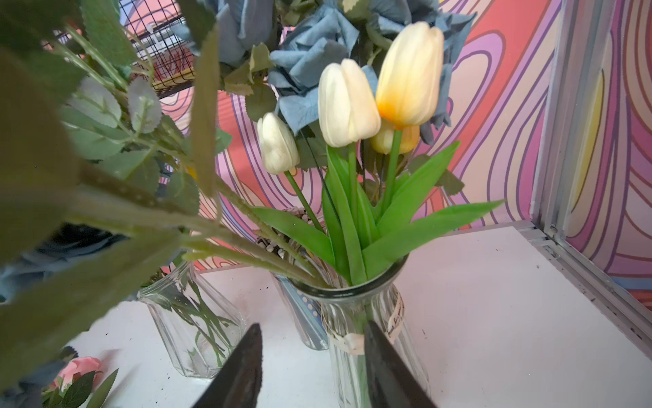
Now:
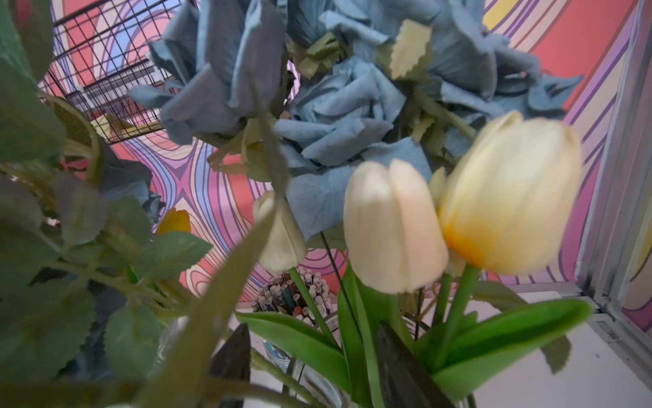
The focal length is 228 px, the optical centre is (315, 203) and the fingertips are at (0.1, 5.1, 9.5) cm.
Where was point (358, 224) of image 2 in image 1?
[324, 101]
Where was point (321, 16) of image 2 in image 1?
out of view
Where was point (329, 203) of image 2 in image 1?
[310, 111]
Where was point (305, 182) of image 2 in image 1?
[293, 100]
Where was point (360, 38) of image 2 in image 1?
out of view
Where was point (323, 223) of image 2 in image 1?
[306, 121]
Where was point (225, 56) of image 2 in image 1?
[236, 3]
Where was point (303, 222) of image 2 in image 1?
[291, 122]
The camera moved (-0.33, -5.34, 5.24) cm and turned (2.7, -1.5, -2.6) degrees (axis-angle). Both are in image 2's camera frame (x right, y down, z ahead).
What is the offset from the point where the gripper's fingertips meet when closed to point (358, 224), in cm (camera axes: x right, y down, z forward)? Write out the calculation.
Same point in image 1: (324, 101)
Lens distortion: small, but non-square pixels can throw off triangulation
Depth by eye ≈ 7.5 cm
Right of the camera = (x − centre x) × depth ÷ focal length = (358 − 315) × 7.5 ÷ 228 = 1.4 cm
Down from the camera = (y − centre y) × depth ÷ focal length = (224 − 203) × 7.5 ÷ 228 = 0.7 cm
From the fingertips = (right, down, depth) − fingertips = (1.4, 0.7, 7.5) − (0.1, 5.1, 9.5) = (1.3, -4.4, -2.0) cm
Between the fingers? no
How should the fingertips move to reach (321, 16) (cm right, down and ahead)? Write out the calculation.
Same point in image 1: out of view, so can't triangulate
Depth by eye ≈ 9.6 cm
Right of the camera ≈ 0.3 cm
Down from the camera ≈ -7.3 cm
From the fingertips = (right, down, depth) − fingertips = (0.3, -7.3, 9.6) − (0.1, 5.1, 9.5) = (0.2, -12.4, 0.1) cm
Between the fingers? no
